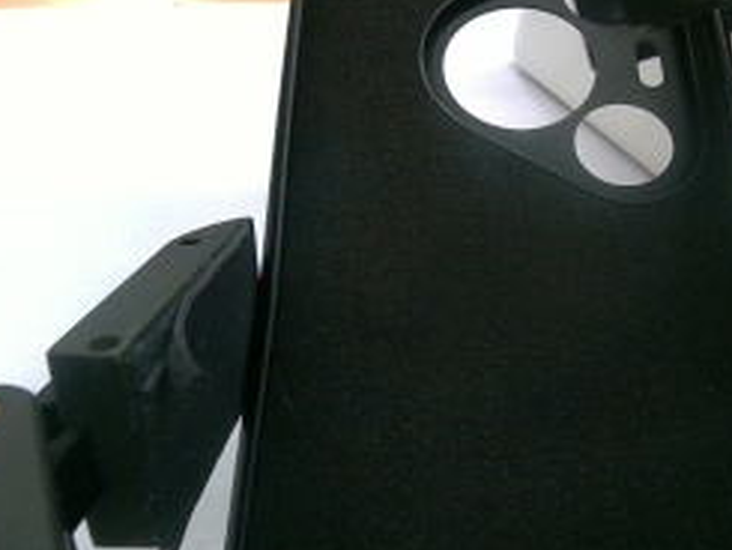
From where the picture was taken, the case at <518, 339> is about 8.6 cm away.
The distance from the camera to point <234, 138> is 27.8 cm.
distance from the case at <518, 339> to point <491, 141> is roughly 3.2 cm
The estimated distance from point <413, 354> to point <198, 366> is 2.7 cm.
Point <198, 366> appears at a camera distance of 7.7 cm.
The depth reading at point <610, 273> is 8.7 cm.
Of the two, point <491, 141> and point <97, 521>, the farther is point <491, 141>.
